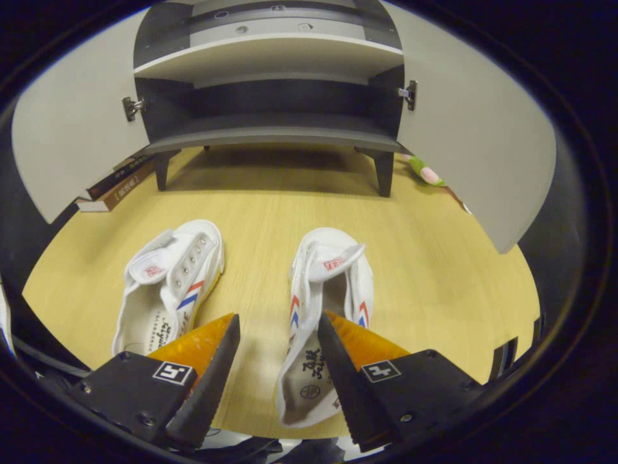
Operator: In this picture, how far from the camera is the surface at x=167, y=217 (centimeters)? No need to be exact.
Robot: ~30 cm.
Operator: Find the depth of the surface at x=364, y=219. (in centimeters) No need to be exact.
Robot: ~33 cm.
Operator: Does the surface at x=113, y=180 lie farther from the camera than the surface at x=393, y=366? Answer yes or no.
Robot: Yes.
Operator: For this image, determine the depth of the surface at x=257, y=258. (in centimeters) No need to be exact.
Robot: ~25 cm.
